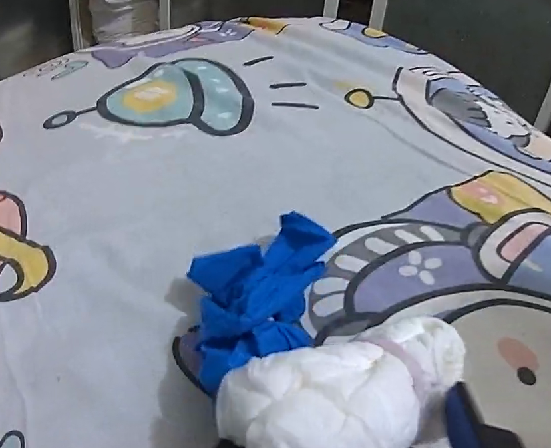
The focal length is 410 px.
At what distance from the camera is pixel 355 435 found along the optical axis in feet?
0.279

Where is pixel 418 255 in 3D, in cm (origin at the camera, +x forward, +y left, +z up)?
(18.4, -6.7, -1.4)

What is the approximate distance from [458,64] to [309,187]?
43.55 inches

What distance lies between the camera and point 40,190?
0.227 m

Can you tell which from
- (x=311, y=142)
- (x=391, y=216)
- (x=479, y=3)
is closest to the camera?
(x=391, y=216)

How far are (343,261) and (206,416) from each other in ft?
0.299

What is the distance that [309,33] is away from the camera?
0.459m

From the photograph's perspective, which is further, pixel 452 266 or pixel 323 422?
pixel 452 266

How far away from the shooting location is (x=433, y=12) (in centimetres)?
101.0

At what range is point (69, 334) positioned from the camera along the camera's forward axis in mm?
150

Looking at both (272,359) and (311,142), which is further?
(311,142)

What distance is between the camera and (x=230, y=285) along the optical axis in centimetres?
14.1

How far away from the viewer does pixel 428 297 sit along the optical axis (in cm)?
16.6

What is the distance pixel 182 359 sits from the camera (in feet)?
0.468

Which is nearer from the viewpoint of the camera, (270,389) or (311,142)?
(270,389)

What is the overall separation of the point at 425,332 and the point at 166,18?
1472 millimetres

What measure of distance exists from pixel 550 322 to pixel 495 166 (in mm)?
135

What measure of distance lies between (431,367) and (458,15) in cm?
118.9

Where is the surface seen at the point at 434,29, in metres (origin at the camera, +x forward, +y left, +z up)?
(1.044, -0.423, 0.591)

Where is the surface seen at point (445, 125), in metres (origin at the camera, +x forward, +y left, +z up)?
(0.293, -0.127, 0.081)

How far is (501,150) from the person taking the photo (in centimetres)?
27.0

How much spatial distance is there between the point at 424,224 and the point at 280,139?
11.1cm

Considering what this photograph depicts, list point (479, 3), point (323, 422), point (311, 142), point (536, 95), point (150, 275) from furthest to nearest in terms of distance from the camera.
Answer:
point (536, 95), point (479, 3), point (311, 142), point (150, 275), point (323, 422)
